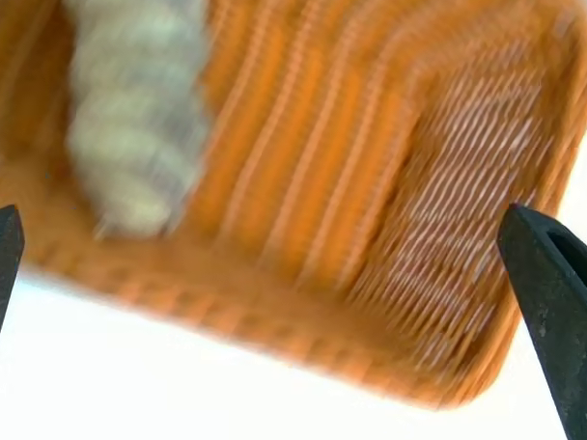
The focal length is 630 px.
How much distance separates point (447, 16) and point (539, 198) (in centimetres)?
9.3

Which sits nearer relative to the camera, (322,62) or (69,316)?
(69,316)

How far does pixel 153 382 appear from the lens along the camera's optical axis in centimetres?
29.8

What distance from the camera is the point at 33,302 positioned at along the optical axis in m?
0.276

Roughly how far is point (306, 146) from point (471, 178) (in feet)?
0.259

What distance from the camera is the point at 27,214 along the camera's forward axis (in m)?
0.213

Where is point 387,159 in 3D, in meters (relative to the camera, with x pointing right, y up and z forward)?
(0.047, 0.031, 0.336)

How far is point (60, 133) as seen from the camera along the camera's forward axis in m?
0.269

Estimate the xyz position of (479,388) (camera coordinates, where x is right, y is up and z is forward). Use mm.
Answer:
(75, -70, 267)

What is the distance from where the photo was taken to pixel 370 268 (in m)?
0.323

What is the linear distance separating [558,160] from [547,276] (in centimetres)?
19.1

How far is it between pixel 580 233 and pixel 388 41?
0.183 metres

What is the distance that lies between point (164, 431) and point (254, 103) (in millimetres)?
167

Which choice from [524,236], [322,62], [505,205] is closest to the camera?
[524,236]

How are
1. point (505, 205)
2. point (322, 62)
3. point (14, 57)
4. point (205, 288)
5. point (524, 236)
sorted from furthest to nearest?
1. point (322, 62)
2. point (505, 205)
3. point (14, 57)
4. point (205, 288)
5. point (524, 236)

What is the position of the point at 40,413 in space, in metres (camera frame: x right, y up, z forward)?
(-0.118, -0.090, 0.275)

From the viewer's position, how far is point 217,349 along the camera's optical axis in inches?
12.27

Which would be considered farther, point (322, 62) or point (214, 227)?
point (322, 62)

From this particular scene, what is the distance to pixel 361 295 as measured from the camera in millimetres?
316

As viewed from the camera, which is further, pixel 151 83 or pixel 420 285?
pixel 420 285

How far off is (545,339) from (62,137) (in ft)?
0.734

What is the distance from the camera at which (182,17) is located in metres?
0.240

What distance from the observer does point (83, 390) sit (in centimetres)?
28.3
